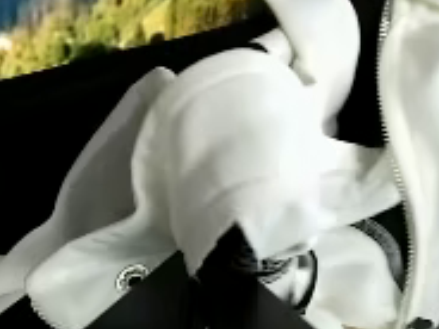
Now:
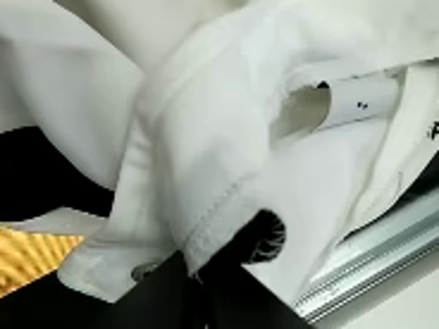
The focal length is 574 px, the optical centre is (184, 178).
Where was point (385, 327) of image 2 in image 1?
out of view
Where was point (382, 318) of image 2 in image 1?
out of view
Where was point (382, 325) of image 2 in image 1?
out of view
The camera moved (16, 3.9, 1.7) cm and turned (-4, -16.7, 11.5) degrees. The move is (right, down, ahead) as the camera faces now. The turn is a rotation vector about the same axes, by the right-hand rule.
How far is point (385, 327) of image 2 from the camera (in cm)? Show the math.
In image 1: out of view, so can't triangulate
Depth by eye ≈ 34.5 cm
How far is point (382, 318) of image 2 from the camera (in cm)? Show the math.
In image 1: out of view, so can't triangulate
Depth by eye ≈ 34.4 cm
